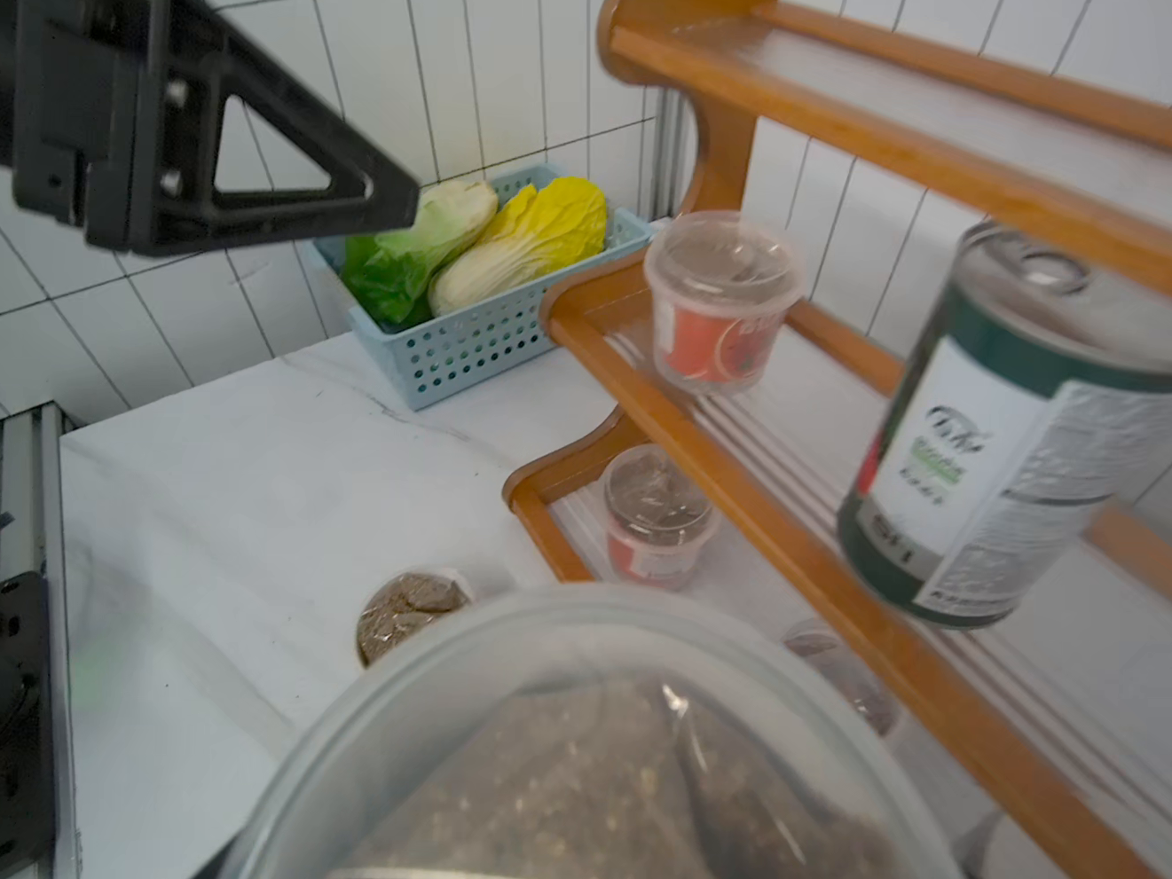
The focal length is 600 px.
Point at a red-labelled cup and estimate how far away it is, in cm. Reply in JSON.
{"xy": [723, 273], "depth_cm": 29.7}
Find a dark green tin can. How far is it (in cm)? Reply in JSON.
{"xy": [1060, 369], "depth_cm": 15.9}
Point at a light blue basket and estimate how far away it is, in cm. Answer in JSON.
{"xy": [444, 355], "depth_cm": 53.8}
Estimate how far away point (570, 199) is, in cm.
61.8
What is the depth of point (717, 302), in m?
0.285
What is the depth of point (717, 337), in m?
0.296
